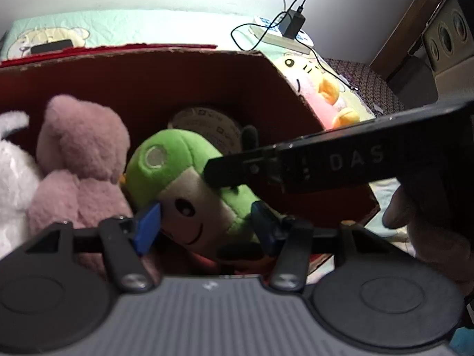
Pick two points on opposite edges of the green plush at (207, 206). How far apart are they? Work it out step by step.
Actual size ≈ 9.4 cm
Edge pixels: (140, 146), (247, 242)
Size in pixels = √((247 − 140)² + (242 − 146)²) = 144 px
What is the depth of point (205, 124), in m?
0.30
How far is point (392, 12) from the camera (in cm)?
100.6
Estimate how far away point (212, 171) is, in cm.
15.0
